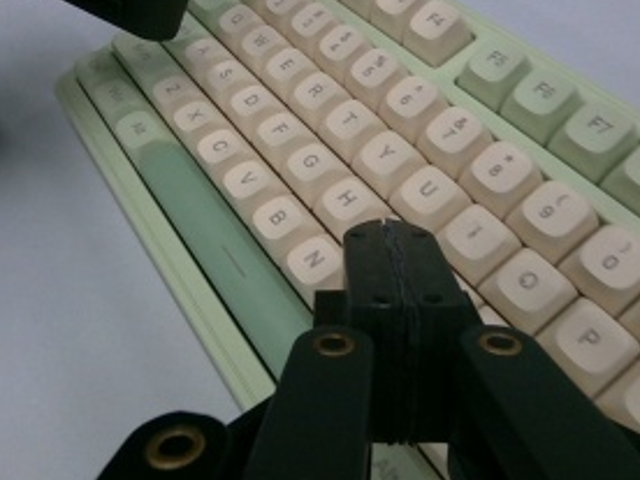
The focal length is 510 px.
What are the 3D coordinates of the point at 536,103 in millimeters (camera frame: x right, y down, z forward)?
(64, -40, 144)

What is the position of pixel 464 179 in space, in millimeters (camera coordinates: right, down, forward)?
(42, -18, 144)

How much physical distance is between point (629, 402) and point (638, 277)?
0.095ft

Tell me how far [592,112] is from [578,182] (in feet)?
0.065

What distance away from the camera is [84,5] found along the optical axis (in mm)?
168

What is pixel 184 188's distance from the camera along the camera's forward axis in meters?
0.167

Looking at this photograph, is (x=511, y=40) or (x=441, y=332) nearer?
(x=441, y=332)

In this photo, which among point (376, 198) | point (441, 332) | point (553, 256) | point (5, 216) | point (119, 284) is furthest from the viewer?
point (5, 216)

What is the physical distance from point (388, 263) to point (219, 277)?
75 mm

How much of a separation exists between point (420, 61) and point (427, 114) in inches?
1.19

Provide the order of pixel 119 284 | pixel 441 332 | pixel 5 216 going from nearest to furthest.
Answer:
pixel 441 332 < pixel 119 284 < pixel 5 216

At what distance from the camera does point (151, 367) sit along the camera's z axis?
168mm

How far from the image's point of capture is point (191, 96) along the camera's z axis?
18.7 cm

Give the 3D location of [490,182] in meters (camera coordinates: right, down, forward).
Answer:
(0.048, -0.016, 0.138)

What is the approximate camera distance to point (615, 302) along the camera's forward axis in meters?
0.118

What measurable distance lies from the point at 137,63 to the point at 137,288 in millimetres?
91

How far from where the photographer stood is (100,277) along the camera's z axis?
0.625 feet

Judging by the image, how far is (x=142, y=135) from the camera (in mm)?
183

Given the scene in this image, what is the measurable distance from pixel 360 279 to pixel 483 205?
0.072m

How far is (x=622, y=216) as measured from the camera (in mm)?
130

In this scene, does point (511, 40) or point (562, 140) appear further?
point (511, 40)

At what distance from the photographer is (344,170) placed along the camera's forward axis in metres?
0.156

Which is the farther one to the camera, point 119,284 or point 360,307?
point 119,284
